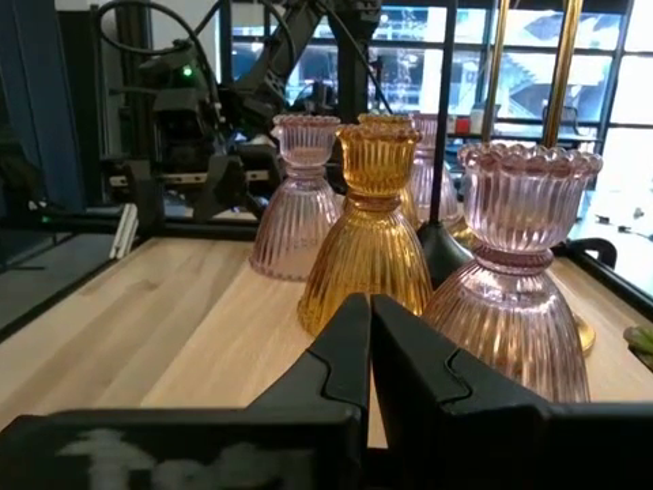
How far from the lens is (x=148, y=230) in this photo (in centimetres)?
77.0

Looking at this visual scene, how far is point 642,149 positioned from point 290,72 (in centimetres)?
501.6

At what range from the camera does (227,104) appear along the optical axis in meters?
0.54

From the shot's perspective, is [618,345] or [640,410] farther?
[618,345]

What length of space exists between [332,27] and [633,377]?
0.63m

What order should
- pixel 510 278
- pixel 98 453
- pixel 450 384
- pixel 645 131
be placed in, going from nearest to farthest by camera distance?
pixel 98 453, pixel 450 384, pixel 510 278, pixel 645 131

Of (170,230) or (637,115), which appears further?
(637,115)

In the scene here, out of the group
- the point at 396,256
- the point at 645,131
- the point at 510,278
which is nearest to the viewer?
the point at 510,278

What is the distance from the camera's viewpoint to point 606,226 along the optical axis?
3.89 metres

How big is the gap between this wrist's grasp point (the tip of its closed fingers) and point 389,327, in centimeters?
2.4

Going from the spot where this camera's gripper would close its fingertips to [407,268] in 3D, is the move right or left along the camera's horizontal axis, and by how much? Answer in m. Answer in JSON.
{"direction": "right", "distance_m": 0.023}

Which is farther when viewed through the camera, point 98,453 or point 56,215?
point 56,215

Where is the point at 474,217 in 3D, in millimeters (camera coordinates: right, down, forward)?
(43, -8, 127)

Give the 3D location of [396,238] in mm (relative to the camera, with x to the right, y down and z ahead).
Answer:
(31, -3, 196)

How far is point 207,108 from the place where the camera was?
46.9 centimetres

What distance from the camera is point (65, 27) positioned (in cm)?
328.1

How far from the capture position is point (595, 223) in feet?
12.95

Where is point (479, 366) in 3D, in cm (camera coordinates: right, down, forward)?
(2.4, 1.9, 6.9)

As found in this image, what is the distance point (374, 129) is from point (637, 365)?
147 millimetres

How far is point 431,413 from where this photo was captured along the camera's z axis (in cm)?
6.4

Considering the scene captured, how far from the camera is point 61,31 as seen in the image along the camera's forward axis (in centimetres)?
325.1

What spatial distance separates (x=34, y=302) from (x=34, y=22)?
3.39m

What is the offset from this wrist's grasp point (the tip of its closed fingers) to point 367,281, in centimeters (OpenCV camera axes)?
(0.5, -0.2, 8.3)

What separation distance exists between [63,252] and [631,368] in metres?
3.36

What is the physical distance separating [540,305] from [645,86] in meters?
5.38

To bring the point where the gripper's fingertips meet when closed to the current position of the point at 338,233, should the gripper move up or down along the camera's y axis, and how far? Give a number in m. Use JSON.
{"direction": "up", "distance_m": 0.023}

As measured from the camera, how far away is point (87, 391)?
38.3 centimetres
